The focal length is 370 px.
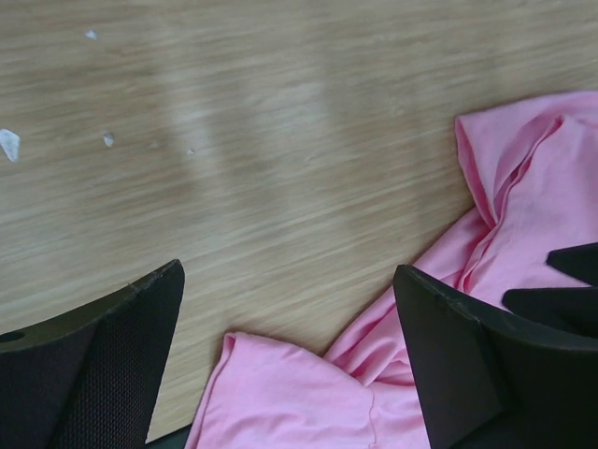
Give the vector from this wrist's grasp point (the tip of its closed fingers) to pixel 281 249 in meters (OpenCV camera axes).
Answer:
(-0.010, -0.002, 0.117)

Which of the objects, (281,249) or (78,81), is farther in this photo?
(281,249)

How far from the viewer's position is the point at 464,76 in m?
0.28

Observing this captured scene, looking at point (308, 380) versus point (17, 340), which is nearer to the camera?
point (17, 340)

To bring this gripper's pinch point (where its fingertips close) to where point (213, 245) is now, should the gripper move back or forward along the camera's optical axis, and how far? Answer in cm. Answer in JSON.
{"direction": "forward", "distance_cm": 9.7}

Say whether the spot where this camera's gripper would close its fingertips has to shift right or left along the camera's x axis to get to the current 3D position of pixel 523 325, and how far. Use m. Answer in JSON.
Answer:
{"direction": "right", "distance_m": 0.056}

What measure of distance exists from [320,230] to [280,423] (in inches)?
6.38

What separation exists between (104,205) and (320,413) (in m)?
0.23

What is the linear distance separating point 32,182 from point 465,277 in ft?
1.05

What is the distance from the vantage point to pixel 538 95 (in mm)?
320

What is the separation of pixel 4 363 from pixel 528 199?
359mm

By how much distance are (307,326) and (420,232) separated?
0.12 metres

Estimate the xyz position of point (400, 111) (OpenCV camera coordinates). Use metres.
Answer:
(0.075, -0.085, 0.272)

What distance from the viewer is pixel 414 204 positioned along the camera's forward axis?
30.0 cm

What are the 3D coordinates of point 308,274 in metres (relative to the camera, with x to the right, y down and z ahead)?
(0.007, 0.037, 0.281)

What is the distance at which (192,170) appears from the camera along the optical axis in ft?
0.75

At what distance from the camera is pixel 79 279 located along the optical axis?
0.722 ft

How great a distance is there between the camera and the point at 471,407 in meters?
0.09

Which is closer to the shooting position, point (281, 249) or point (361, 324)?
point (281, 249)

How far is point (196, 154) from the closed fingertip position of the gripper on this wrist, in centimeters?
11.6

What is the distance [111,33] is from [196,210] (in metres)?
0.11

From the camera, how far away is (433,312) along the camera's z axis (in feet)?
0.36

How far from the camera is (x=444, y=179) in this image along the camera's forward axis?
305mm

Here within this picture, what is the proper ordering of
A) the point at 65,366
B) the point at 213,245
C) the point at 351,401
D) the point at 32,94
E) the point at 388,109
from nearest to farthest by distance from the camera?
1. the point at 65,366
2. the point at 32,94
3. the point at 213,245
4. the point at 388,109
5. the point at 351,401

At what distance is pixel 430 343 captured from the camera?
11.2 cm

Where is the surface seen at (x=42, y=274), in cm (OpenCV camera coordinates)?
(-15.0, 2.8, 21.2)

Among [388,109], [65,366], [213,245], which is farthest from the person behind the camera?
[388,109]
